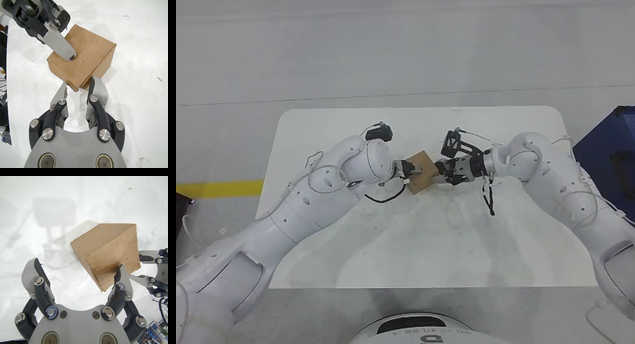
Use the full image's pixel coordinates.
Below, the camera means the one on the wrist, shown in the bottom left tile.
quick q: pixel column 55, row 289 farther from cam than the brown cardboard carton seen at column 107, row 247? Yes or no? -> yes
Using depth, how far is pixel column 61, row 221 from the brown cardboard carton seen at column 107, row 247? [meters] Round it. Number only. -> 0.10
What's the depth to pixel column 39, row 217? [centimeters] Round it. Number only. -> 12
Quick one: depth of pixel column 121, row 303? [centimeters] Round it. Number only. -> 7
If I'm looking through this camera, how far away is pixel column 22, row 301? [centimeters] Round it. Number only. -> 17
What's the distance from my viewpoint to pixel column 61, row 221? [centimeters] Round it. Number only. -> 14
